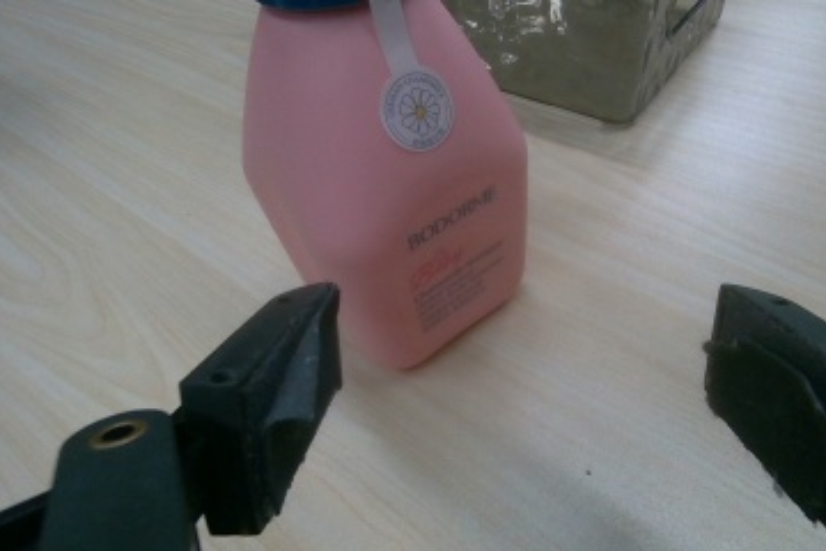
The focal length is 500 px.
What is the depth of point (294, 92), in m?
0.11
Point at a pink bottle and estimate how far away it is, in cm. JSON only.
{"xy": [386, 154], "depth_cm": 11.3}
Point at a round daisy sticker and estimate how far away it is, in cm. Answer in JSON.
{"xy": [418, 104], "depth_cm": 11.2}
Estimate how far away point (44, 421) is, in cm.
17.4
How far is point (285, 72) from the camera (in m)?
0.11
